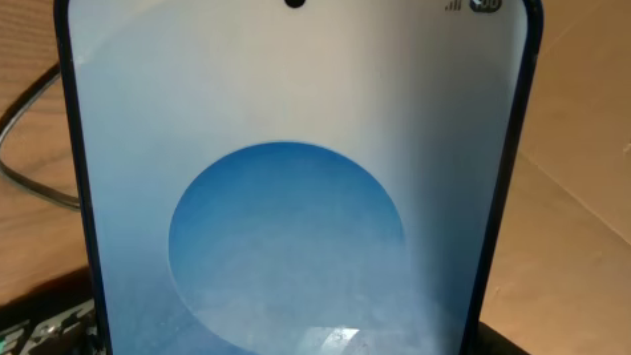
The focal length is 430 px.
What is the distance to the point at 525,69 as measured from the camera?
6.9 centimetres

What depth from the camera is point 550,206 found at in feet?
2.580

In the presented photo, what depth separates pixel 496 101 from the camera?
7.0 centimetres

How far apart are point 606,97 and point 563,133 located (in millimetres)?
80

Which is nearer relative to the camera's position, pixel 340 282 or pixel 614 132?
pixel 340 282

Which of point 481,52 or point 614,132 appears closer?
point 481,52

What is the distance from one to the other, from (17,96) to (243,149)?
0.196 metres

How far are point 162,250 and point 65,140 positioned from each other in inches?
8.83

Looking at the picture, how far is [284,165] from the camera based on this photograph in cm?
7.3

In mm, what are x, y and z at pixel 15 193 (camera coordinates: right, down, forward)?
(-187, 10, 254)

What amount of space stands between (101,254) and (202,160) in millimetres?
27

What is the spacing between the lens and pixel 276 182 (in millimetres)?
74

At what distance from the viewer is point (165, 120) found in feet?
0.229

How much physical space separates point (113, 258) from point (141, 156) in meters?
0.021

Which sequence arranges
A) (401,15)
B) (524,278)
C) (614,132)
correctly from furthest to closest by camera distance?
(524,278)
(614,132)
(401,15)

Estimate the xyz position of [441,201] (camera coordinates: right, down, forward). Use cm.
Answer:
(2.1, 0.4, 7.5)

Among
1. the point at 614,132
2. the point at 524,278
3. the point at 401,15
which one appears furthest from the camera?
the point at 524,278

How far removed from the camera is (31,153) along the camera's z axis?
24.1 centimetres

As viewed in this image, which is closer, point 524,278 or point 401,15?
point 401,15

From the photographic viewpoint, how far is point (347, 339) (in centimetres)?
8.4

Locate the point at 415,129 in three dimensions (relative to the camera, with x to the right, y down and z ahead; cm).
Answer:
(1.6, -0.8, 7.1)

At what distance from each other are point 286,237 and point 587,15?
2.738ft

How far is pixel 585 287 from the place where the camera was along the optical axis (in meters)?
0.773
